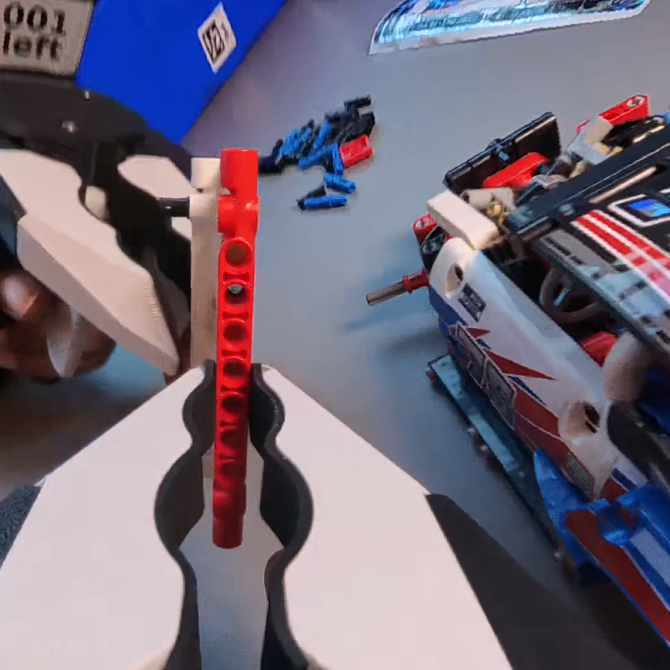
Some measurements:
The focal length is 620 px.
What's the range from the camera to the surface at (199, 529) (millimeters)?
218 mm.
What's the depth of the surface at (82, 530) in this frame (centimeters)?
7.9 cm.
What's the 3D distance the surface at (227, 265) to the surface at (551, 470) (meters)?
0.095 m.
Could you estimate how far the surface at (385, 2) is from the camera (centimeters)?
50.2 cm.
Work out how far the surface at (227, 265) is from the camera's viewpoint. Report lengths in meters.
0.129 m.
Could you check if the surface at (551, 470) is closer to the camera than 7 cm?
No.
